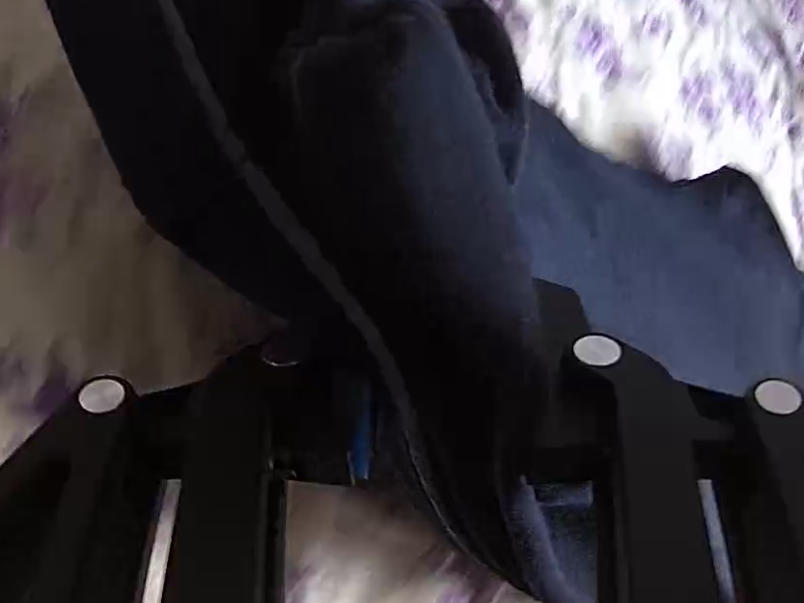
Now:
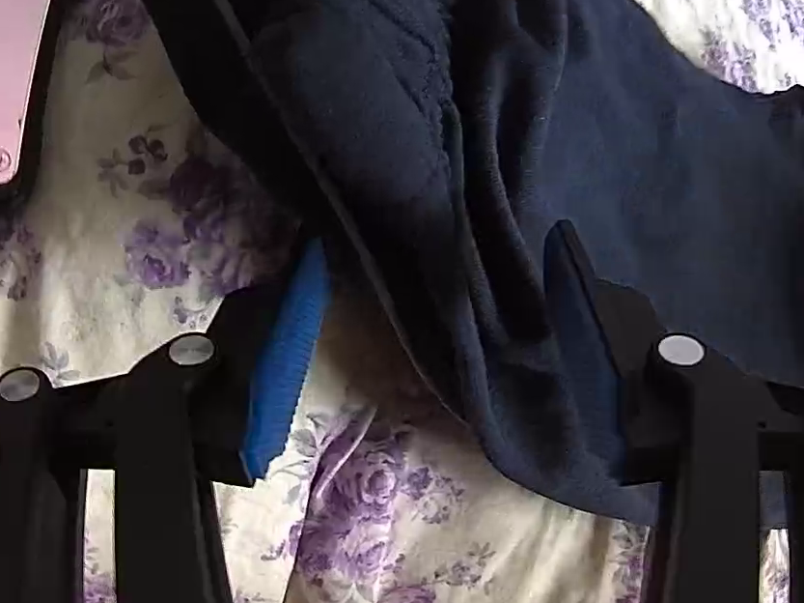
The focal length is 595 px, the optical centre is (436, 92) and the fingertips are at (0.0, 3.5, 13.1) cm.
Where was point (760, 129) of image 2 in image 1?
[688, 220]
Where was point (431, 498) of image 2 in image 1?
out of view
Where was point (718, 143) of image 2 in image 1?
[648, 240]
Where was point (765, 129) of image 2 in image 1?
[694, 219]
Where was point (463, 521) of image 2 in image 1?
out of view
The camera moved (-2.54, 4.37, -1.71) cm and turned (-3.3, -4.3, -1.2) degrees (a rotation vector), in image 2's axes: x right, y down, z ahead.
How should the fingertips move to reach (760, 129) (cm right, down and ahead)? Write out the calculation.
Match in image 1: (688, 220)
Lens distortion: too large to triangulate
Depth by eye ≈ 28.2 cm
Right of the camera ≈ 17.2 cm
Down from the camera ≈ 1.9 cm
From the fingertips = (right, down, depth) - fingertips = (17.2, 1.9, 28.2) - (0.0, 3.5, 13.1) = (17.2, -1.6, 15.1) cm
If I closed now, would that point be between the fingertips? no
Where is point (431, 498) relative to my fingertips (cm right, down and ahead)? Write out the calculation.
Match in image 1: out of view, so can't triangulate
Depth by eye ≈ 15.0 cm
Right of the camera ≈ -0.1 cm
Down from the camera ≈ 12.3 cm
From the fingertips = (right, down, depth) - fingertips = (-0.1, 12.3, 15.0) - (0.0, 3.5, 13.1) = (-0.1, 8.8, 1.9) cm
If I closed now, would that point be between the fingertips? no
